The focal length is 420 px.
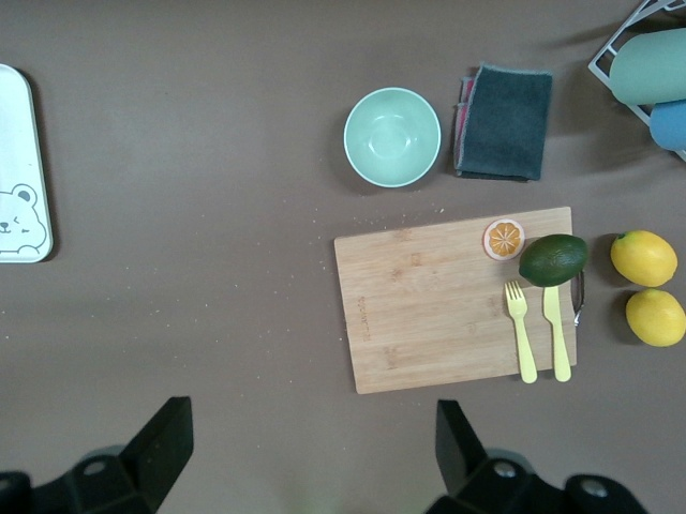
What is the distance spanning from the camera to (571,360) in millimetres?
604

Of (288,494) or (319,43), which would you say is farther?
(288,494)

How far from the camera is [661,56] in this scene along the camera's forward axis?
17.79 inches

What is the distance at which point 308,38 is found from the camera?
1.772 feet

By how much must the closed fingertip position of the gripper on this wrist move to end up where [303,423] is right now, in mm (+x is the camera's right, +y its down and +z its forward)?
(-54, 197, 479)

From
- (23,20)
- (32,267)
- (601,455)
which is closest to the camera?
(23,20)

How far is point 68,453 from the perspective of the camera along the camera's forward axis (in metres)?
0.658

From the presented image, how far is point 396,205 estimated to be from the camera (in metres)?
0.578

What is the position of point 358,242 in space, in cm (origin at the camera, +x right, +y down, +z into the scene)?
(1.8, -2.2, 57.6)

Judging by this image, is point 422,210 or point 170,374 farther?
point 170,374

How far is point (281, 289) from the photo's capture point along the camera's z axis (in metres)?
0.603

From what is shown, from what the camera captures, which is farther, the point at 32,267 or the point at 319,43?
the point at 32,267

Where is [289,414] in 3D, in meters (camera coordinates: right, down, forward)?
(-0.086, 0.242, 0.641)

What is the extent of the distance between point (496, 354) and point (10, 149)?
29.27 inches

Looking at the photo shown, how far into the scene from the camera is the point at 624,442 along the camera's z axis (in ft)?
2.099

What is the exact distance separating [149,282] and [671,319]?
72.6cm

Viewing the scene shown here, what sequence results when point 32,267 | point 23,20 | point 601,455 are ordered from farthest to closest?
point 601,455 → point 32,267 → point 23,20

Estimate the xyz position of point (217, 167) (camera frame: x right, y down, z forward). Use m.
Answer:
(-0.178, -0.126, 0.572)

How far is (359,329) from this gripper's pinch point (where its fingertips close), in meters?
0.438

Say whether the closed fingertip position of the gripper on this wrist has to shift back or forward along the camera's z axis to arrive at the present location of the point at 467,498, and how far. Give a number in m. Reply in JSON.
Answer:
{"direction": "back", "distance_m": 0.072}

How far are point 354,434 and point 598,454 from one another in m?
0.385

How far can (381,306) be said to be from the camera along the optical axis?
591 millimetres

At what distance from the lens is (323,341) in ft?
2.023

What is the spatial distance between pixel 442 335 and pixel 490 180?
0.751ft

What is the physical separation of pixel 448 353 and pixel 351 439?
0.679 ft

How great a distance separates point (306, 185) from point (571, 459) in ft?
1.939

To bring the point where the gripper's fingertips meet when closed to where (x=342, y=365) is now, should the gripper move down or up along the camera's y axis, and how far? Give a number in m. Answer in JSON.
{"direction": "down", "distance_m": 0.101}
